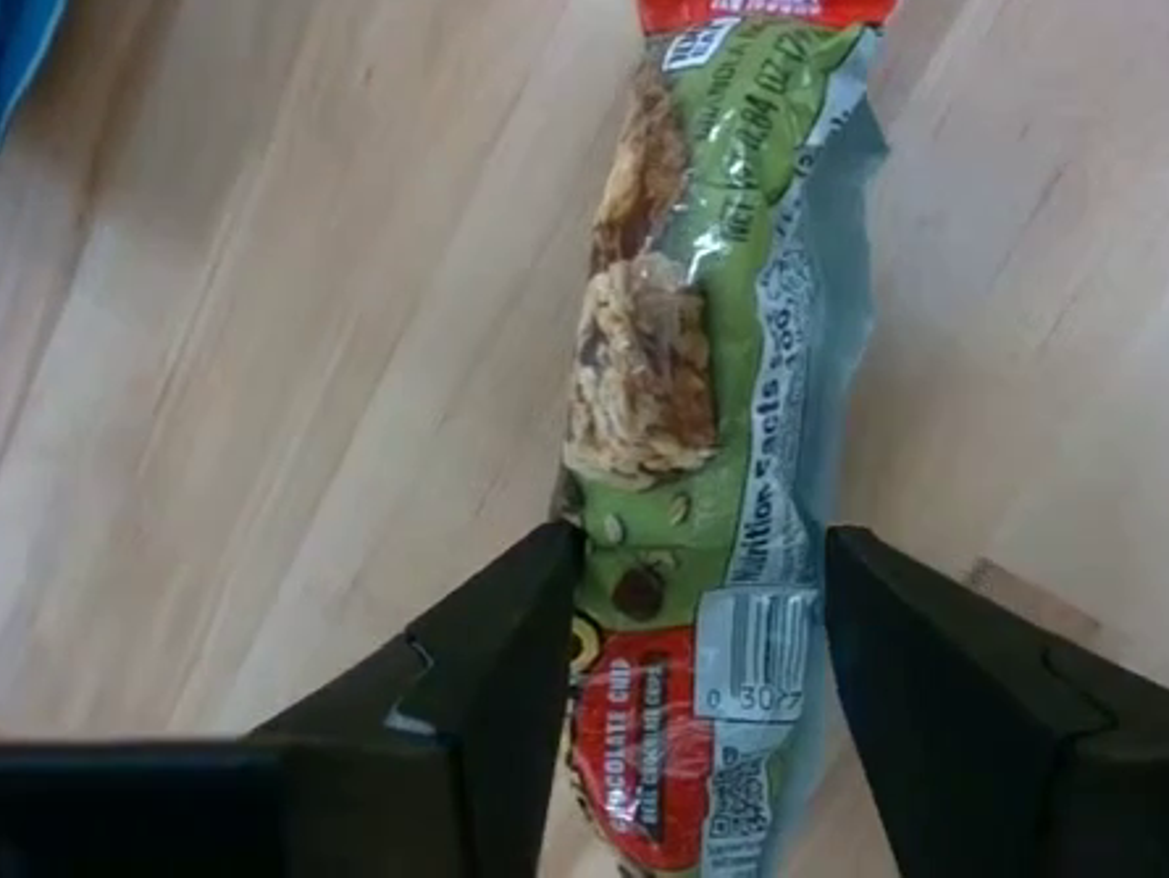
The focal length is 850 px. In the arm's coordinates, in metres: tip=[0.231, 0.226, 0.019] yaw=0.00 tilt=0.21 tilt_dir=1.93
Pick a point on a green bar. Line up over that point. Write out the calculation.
Green bar: at (710, 382)
Spot straight below the gripper: (701, 561)
Offset right in the picture ≈ 0.001 m
Offset up in the picture ≈ 0.025 m
Picture right, in the arm's axes = (cos(yaw), sin(yaw)) = (cos(0.00), sin(0.00)) = (1.000, 0.000)
Picture up, in the arm's axes = (-sin(yaw), cos(yaw)) = (0.000, 1.000)
Move = offset right × picture right + offset up × picture up = 0.001 × (1.000, 0.000) + 0.025 × (0.000, 1.000) = (0.001, 0.025) m
New position = tip + move = (0.231, 0.226) + (0.001, 0.025) = (0.232, 0.251) m
Distance to move = √(0.001² + 0.025²) = 0.025 m
Lined up before the move (within 0.02 m)? 0.025 ≥ 0.02, so no
